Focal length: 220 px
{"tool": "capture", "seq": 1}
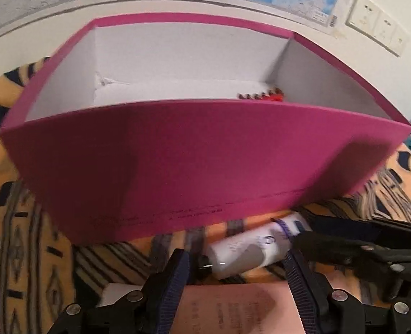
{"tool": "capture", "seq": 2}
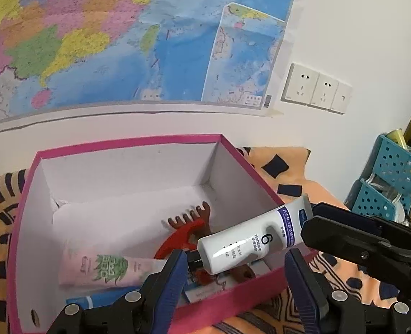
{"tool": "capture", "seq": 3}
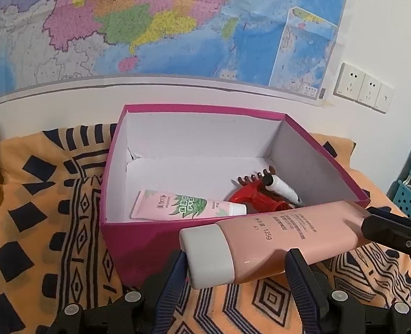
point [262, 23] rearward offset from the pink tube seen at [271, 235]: 0.22 m.
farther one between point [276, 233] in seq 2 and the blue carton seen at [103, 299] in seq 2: The blue carton seen at [103, 299] in seq 2.
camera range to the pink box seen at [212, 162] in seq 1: 0.11 m.
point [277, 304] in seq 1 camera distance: 0.10 m.
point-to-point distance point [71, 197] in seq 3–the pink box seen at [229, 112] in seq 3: 0.30 m.
